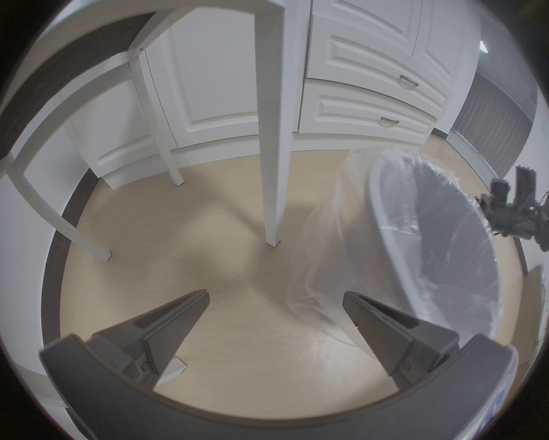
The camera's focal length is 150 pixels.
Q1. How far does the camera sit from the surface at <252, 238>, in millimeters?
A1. Somewhere near 336 mm.

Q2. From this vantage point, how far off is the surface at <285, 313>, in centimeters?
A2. It's about 25.0 cm away.

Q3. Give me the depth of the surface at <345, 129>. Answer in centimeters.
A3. It's roughly 46.5 cm from the lens.

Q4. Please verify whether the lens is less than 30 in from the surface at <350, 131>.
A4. Yep

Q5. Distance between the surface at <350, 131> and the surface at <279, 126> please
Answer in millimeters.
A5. Around 532 mm, point to point.

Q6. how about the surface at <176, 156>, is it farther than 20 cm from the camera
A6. Yep

